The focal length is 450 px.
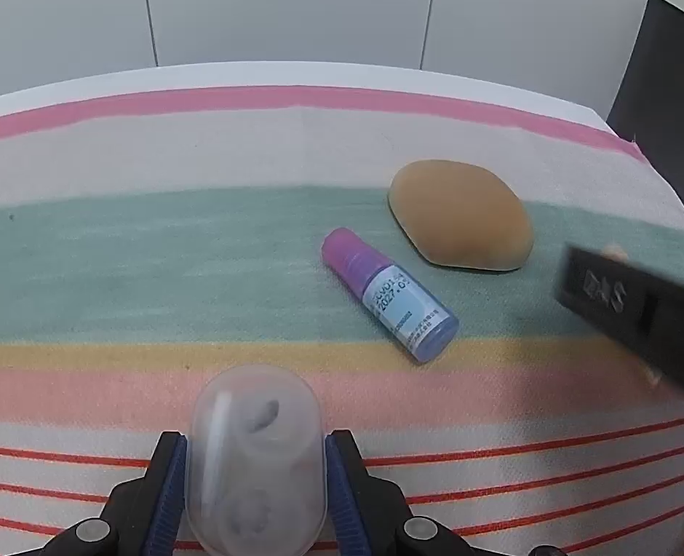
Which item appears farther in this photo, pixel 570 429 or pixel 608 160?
pixel 608 160

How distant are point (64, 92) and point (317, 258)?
0.824 feet

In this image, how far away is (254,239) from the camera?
17.8 cm

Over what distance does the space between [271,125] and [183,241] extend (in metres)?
0.101

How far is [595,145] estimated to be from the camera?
0.297 m

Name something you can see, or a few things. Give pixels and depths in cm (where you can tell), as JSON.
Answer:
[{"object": "striped cloth", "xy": [81, 263], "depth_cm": 16.0}, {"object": "clear capsule-shaped case", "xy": [252, 467]}, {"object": "small purple-capped dropper bottle", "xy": [389, 296], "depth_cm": 15.0}]

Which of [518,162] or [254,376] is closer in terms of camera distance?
[254,376]

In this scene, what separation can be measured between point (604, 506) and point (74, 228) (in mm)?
240

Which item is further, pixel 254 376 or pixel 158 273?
pixel 158 273

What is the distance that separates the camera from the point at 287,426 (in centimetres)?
11.8

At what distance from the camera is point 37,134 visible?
0.740 ft

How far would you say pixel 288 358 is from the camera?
0.144 meters

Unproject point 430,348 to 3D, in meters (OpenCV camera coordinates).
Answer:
(0.030, 0.023, 0.146)

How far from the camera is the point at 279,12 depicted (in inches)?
25.33

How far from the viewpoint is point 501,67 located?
733 mm

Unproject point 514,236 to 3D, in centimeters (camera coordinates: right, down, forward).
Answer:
(7.5, -1.9, 18.5)

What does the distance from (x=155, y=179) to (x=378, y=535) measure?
185 mm

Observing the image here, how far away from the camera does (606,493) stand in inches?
4.95
